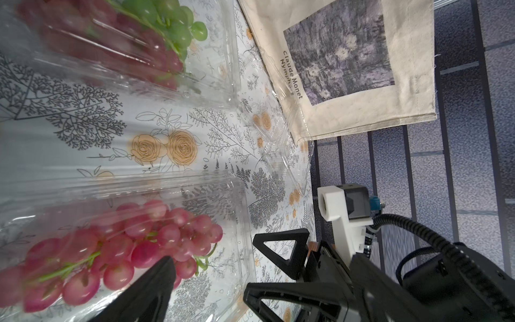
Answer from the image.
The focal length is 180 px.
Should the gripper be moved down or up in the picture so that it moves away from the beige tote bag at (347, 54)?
down
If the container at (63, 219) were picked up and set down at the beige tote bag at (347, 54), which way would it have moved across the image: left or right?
right
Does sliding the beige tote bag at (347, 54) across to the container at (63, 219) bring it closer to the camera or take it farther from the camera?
closer
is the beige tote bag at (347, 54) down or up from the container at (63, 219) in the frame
up
